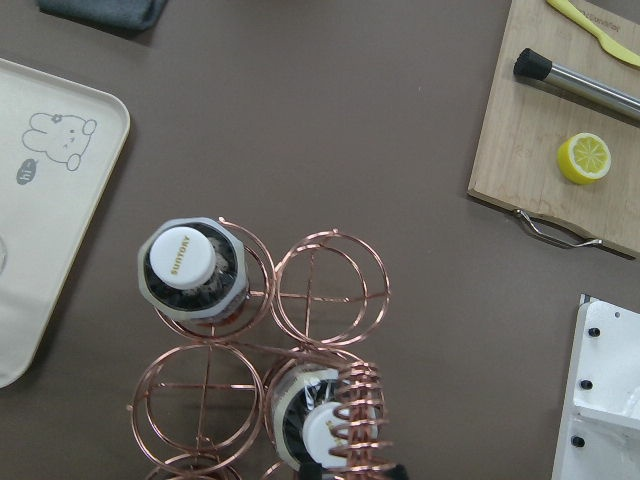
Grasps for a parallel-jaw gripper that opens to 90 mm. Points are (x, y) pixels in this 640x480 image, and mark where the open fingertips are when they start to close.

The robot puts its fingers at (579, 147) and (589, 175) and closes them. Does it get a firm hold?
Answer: No

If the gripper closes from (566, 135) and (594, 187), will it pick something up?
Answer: Yes

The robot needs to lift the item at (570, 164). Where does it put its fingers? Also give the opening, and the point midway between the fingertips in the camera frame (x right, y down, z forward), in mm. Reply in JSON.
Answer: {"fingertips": [[562, 133], [598, 188]], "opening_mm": 80, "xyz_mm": [320, -101, 572]}

